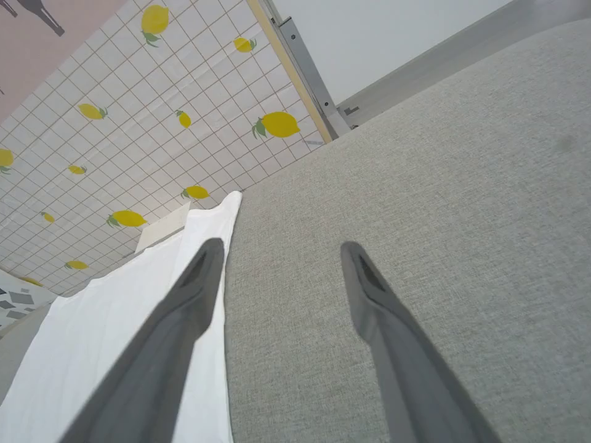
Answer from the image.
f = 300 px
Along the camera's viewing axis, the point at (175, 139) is 80.5cm out.
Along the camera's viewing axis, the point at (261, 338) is 21.0cm out.
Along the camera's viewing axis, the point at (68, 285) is 115.3cm out.
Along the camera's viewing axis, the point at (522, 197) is 19.2cm out.
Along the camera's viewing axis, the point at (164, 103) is 73.9cm out.
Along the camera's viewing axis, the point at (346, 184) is 28.1cm out.
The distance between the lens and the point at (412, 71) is 95.0cm.
